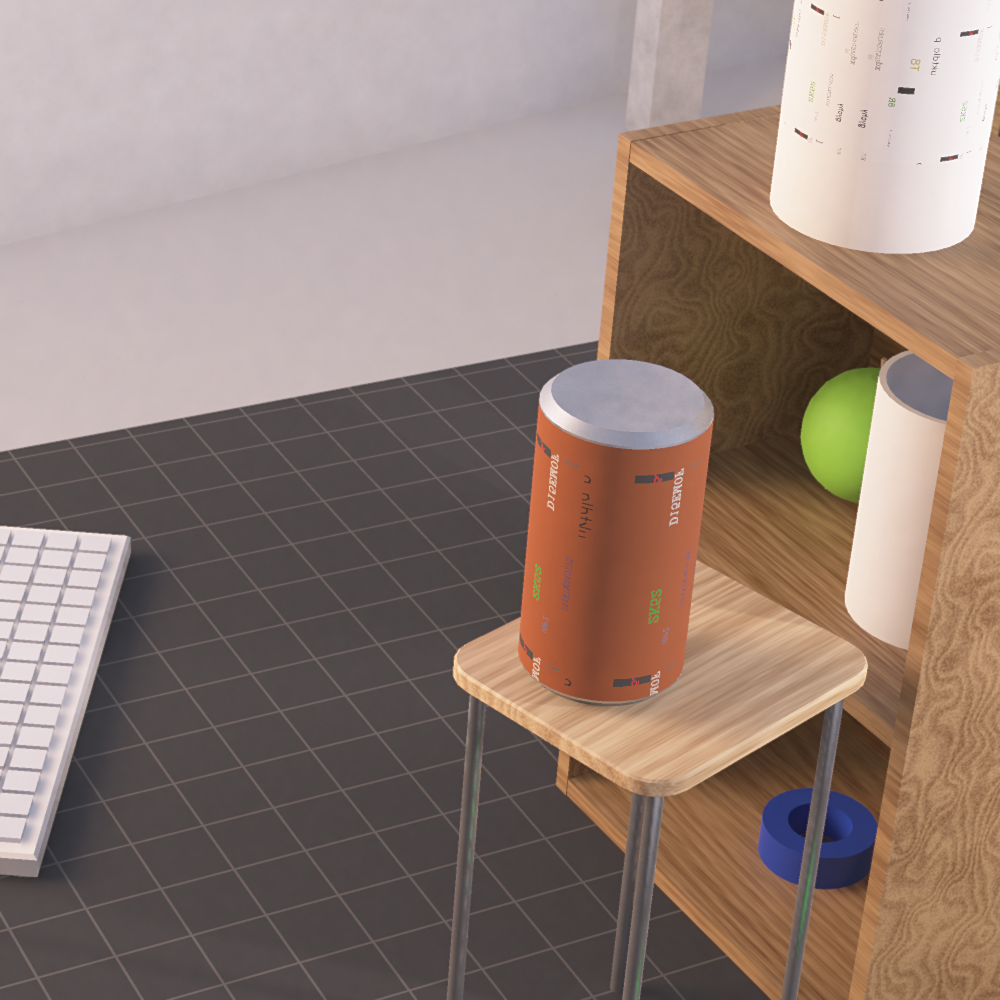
**Question:** distance from camera to the can near (613, 530)? Tell me briefly.
**Answer:** I'd say 1.04 m.

**Question:** which is nearer, point (12, 757) or point (718, 657)
Tell me briefly.
**Answer:** Closer: point (718, 657)

**Question:** Estimate how far the can near (613, 530) lies from point (672, 143) in the physical scene. Tell me briefly.
**Answer:** It's about 0.27 m.

**Question:** What's farther from the viewpoint: point (672, 143) or point (67, 103)? Tell me briefly.
**Answer:** Point (67, 103) is the more distant one.

**Question:** is point (692, 893) closer than 1 m to the camera
True or false?
**Answer:** False.

**Question:** Tell me if point (4, 835) is nearer to the camera than 0.7 m. True or false?
**Answer:** False.

**Question:** Is the gap between the camera and point (922, 883) smaller than 0.6 m? True or false?
**Answer:** False.

